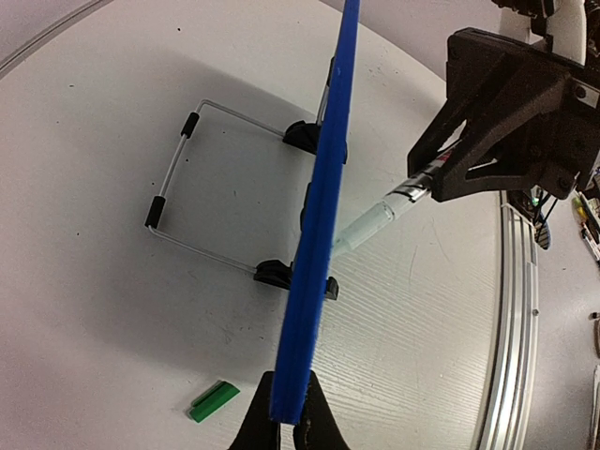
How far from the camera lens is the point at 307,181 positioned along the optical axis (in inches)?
13.10

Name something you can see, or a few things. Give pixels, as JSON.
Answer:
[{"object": "black-tipped wire stand", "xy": [179, 179]}]

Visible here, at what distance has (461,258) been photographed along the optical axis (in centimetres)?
37.2

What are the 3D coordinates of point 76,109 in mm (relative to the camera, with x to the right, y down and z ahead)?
(-227, -116, 270)

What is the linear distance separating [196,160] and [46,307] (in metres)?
0.192

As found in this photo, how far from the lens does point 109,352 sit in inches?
7.92

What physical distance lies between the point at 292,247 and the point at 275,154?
0.338ft

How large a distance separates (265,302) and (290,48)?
1.186 feet

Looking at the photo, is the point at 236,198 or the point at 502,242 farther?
the point at 502,242

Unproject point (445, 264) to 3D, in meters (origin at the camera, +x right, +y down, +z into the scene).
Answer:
(0.188, 0.055, 0.357)

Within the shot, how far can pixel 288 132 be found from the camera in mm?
339

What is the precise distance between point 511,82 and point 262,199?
9.25 inches

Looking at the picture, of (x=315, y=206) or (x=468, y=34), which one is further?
(x=468, y=34)

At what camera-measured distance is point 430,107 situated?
0.500m

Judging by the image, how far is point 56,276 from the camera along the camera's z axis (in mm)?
207

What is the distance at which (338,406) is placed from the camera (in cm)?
24.5

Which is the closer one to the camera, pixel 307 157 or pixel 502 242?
pixel 307 157

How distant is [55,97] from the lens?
0.870ft
